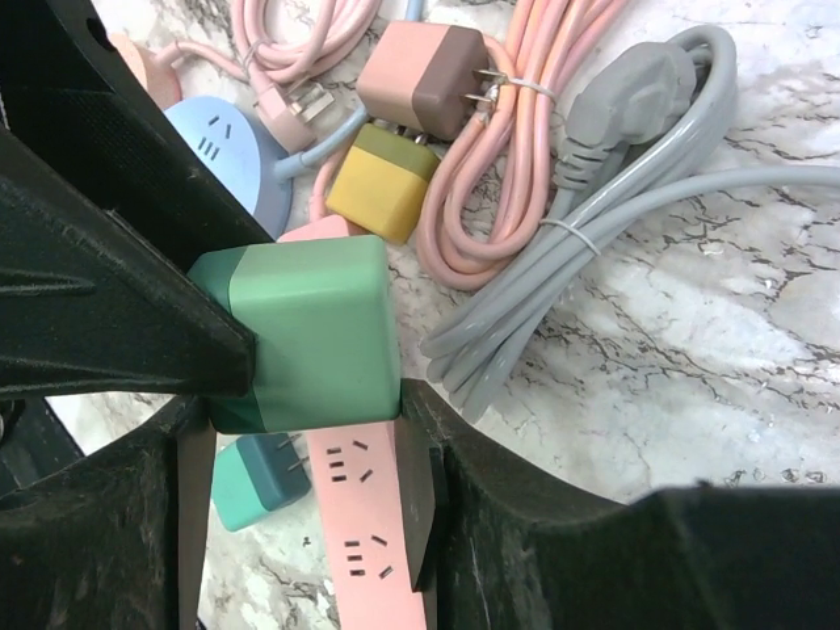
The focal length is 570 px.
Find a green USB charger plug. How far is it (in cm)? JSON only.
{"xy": [302, 289], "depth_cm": 11.5}
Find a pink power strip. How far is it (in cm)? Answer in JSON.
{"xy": [379, 604], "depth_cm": 24.8}
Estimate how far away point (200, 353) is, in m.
0.11
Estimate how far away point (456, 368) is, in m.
0.22
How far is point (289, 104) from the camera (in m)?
0.29
